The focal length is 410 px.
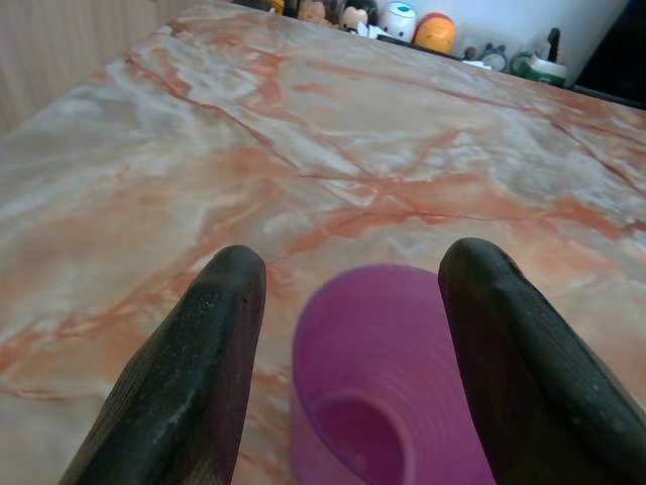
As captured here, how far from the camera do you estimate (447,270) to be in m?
0.102

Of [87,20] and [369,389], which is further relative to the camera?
[87,20]

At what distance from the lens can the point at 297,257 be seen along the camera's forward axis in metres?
0.263

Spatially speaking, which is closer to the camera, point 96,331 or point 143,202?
point 96,331

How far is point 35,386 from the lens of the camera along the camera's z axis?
0.179 m

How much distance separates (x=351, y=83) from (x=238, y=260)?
441 millimetres

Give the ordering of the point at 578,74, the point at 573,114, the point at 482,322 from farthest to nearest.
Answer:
the point at 578,74
the point at 573,114
the point at 482,322

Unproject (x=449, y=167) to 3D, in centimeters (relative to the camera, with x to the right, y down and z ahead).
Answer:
(11.4, -6.9, 38.5)

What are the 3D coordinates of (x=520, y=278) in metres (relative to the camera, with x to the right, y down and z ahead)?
(0.039, 0.008, 0.083)

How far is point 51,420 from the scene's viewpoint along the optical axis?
170mm

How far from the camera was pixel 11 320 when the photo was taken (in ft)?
0.647

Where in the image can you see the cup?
[385, 374]

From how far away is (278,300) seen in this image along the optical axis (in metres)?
0.235

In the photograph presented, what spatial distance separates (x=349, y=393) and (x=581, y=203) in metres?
0.324

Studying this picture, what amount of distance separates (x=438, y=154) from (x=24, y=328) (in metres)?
0.349

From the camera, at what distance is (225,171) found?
12.36 inches

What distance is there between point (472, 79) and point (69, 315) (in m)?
0.583

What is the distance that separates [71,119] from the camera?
324 millimetres
